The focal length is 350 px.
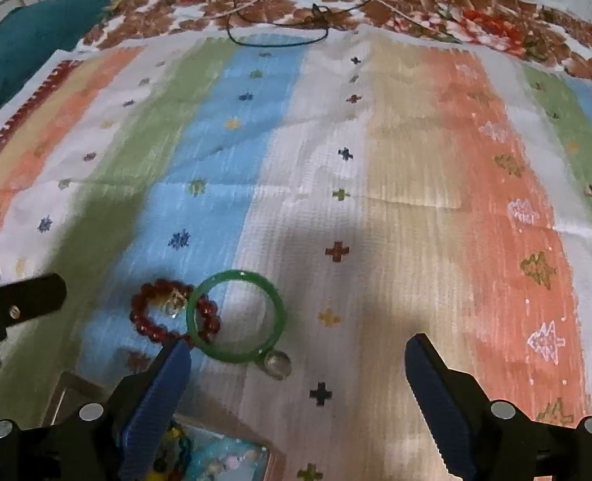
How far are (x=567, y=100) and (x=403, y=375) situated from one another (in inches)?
22.24

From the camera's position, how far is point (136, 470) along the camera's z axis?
6.5 centimetres

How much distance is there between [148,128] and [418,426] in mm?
437

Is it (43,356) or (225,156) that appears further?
(225,156)

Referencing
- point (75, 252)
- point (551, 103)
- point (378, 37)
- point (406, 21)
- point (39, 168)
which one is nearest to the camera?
point (75, 252)

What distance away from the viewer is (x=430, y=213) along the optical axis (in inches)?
11.68

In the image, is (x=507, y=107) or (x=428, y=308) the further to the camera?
(x=507, y=107)

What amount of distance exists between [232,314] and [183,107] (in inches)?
12.19

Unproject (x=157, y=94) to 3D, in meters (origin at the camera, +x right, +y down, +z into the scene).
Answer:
(-0.205, -0.219, 0.455)

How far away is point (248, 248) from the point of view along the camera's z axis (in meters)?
0.288

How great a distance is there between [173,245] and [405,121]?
11.44 inches

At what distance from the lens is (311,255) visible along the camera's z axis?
0.280 metres

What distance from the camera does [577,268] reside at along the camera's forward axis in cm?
25.6

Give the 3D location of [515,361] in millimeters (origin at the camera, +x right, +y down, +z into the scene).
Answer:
(169, 92, 217)

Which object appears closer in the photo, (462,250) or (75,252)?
(462,250)

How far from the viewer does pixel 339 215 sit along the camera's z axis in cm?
30.0

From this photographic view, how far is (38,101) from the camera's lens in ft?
1.726

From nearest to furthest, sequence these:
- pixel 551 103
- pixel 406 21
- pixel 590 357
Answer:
pixel 590 357 → pixel 551 103 → pixel 406 21

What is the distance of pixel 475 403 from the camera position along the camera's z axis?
0.075 m

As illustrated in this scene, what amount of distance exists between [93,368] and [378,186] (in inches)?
11.69

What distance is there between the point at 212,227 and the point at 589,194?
0.441 m

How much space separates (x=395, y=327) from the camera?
24.0 cm

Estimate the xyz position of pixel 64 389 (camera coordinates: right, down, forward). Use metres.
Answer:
(-0.147, 0.091, 0.168)
